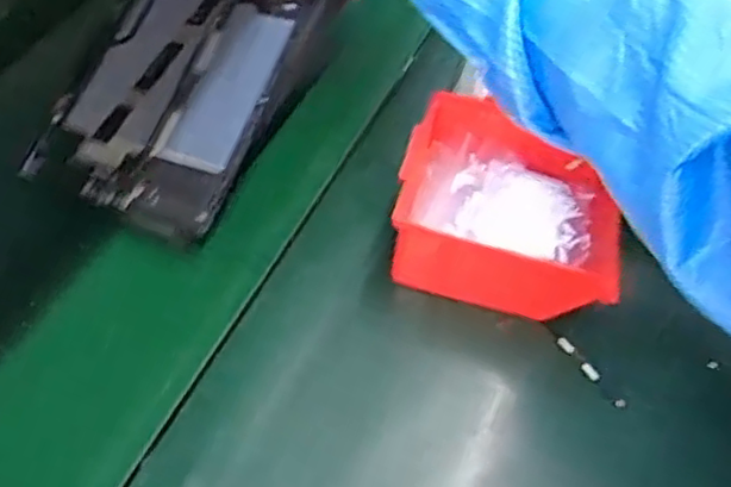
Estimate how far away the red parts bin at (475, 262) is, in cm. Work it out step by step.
Edges: (391, 213), (620, 213)
Actual span ≈ 14.9 cm
Span in the image = 620 - 391 = 229 px
Focal length ≈ 770 px
Distance = focal length * actual span / span in the image = 770 * 14.9 / 229 = 50.1 cm
